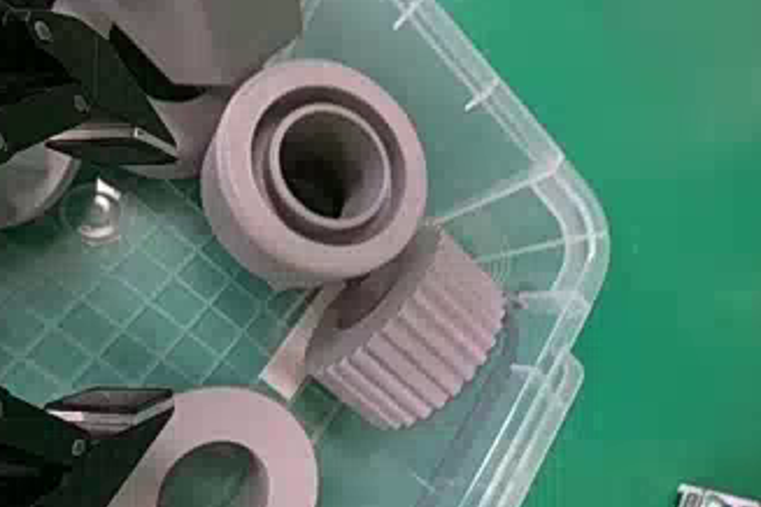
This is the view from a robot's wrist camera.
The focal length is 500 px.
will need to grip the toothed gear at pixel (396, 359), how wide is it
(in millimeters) Looks like 96 mm.
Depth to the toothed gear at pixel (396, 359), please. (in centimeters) I'd estimate 23.5 cm.
